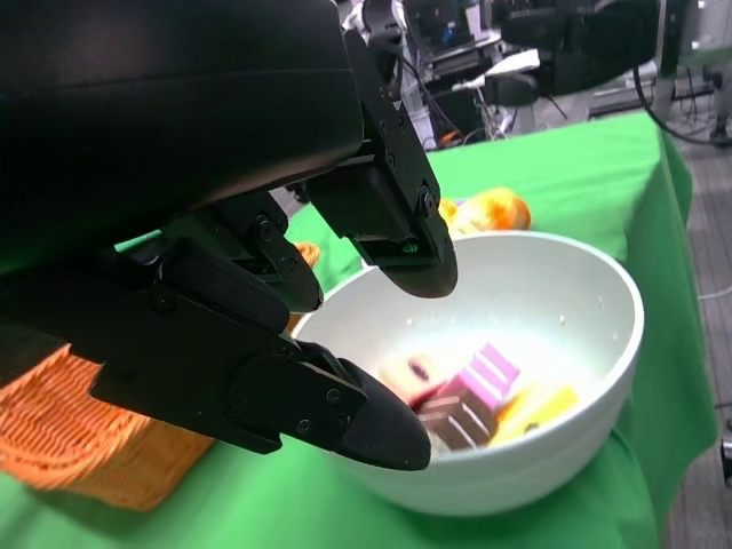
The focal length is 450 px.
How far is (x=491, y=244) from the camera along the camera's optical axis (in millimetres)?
314

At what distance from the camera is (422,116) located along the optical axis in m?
2.890

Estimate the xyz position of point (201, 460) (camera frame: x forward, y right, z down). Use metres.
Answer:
(0.357, -0.137, 0.148)

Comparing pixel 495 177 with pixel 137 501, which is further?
pixel 495 177

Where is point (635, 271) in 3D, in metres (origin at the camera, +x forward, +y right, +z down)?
(0.458, 0.269, -0.004)

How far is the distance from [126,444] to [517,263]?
0.275 m

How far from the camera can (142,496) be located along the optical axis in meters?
0.320

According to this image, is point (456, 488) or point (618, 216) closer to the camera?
point (456, 488)

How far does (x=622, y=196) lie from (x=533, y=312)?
0.305 meters

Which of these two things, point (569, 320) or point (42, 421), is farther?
point (42, 421)

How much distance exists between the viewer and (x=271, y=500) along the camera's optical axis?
0.301 metres

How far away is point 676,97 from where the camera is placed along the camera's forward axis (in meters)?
2.861

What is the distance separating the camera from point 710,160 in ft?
7.296

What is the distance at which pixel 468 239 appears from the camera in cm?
32.0

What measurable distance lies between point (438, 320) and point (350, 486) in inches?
5.02

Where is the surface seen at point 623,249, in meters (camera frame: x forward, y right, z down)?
(0.428, 0.240, -0.024)

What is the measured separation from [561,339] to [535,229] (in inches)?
10.27

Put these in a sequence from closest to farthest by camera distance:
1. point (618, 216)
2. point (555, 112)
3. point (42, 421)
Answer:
point (42, 421), point (618, 216), point (555, 112)

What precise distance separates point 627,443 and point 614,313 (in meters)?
0.087

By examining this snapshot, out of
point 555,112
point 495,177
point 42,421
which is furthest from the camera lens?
point 555,112

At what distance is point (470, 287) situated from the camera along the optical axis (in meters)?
0.326

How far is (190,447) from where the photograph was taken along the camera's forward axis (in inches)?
13.52

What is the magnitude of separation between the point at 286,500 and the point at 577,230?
0.388m
